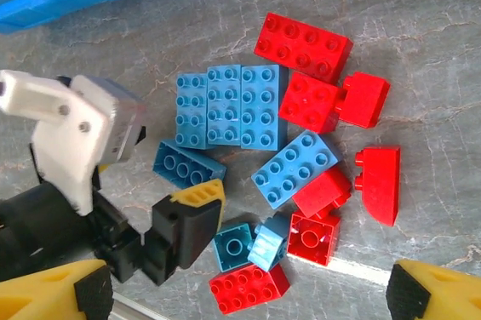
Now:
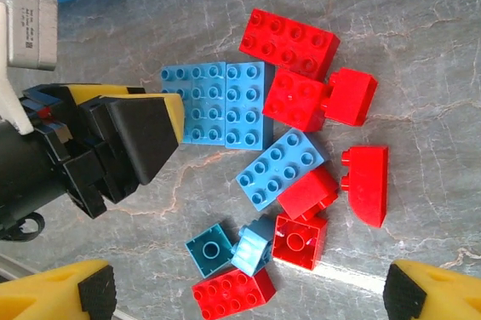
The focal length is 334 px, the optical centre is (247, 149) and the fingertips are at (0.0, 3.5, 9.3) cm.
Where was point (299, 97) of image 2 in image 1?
[314, 100]
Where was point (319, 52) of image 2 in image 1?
[333, 55]
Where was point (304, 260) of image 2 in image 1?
[318, 256]
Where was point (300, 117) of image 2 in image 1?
[315, 120]
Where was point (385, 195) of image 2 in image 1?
[397, 194]
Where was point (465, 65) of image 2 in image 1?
[477, 68]
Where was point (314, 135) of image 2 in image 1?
[328, 136]
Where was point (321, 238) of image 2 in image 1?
[334, 235]
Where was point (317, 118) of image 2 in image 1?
[331, 120]
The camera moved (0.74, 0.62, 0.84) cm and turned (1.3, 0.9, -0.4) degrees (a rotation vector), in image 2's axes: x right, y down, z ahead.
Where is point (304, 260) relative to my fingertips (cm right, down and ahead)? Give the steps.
Match in image 1: (318, 256)
Lens distortion: small
With the camera's turn undone = (318, 256) rotated by (-1.3, -0.9, 0.4) degrees = (312, 265)
Parallax in x = 312 - 304 = 8 px, too small to triangulate
Depth ≈ 23.0 cm
Right of the camera = (x - centre x) * depth / focal length = (304 - 247) * 23.0 / 334 = 3.9 cm
Down from the camera = (y - centre y) * depth / focal length = (260 - 149) * 23.0 / 334 = 7.6 cm
Offset = (right, down, depth) - fingertips = (3.9, 7.6, 23.0) - (0.0, 3.5, 9.3) = (3.9, 4.1, 13.7) cm
Between the fingers? no
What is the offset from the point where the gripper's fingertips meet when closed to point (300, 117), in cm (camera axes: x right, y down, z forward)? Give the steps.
Match in image 1: (315, 120)
Lens distortion: small
With the camera's turn undone = (315, 120) rotated by (-1.3, -0.9, 0.4) degrees = (310, 128)
Parallax in y = 128 - 117 = 11 px
Pixels from centre = 128 - 149 = -21 px
Depth = (focal length * move down - pixels from centre * move ahead) / parallax = (334 * 0.62 - (-21) * 0.84) / 11 = (207.08 - (-17.64)) / 11 = 224.72 / 11 = 20.4 cm
Right of the camera = (x - centre x) * depth / focal length = (300 - 247) * 20.4 / 334 = 3.2 cm
Down from the camera = (y - centre y) * depth / focal length = (117 - 149) * 20.4 / 334 = -2.0 cm
Offset = (right, down, depth) - fingertips = (3.2, -2.0, 20.4) - (0.0, 3.5, 9.3) = (3.2, -5.5, 11.1) cm
Between the fingers? no
